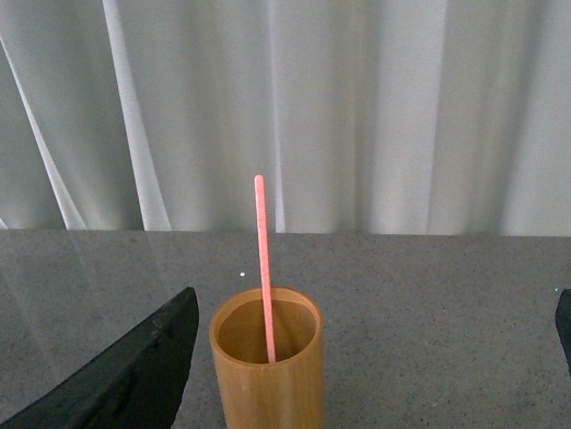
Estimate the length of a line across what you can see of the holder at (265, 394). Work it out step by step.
True size ~ 7.4 cm
Edge pixels: (216, 374), (321, 372)
Apparent size = sqrt((321 - 216)**2 + (374 - 372)**2) = 105 px
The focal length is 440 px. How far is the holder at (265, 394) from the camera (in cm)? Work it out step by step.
Depth = focal length * true size / apparent size = 440 * 7.4 / 105 = 31.0 cm
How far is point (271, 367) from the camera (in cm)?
28.0
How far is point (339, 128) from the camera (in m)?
0.575
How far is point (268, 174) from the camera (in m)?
0.626
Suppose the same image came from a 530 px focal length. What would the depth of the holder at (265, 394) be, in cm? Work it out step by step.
Depth = focal length * true size / apparent size = 530 * 7.4 / 105 = 37.4 cm
